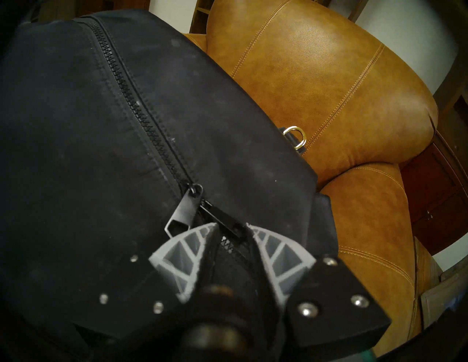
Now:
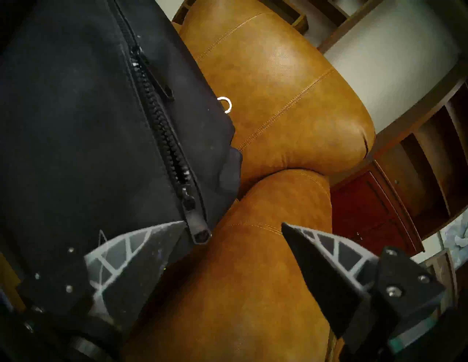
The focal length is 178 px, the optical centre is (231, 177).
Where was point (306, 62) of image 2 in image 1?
[353, 45]
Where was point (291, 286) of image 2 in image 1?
hidden
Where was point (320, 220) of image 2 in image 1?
[401, 226]
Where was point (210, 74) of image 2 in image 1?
[251, 83]
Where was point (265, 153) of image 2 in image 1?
[328, 155]
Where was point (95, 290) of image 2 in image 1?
on the gripper
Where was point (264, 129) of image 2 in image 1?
[323, 129]
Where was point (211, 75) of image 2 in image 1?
[252, 84]
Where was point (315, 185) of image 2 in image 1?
[389, 181]
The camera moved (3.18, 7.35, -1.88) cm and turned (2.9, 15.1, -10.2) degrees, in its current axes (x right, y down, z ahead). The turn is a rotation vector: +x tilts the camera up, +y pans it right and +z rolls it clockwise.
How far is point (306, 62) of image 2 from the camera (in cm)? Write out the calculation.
Same point in image 1: (353, 45)
Lens distortion: too large to triangulate
Depth ≈ 47.4 cm
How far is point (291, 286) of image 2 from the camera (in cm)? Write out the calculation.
Same point in image 1: hidden, so can't triangulate
Depth ≈ 23.2 cm
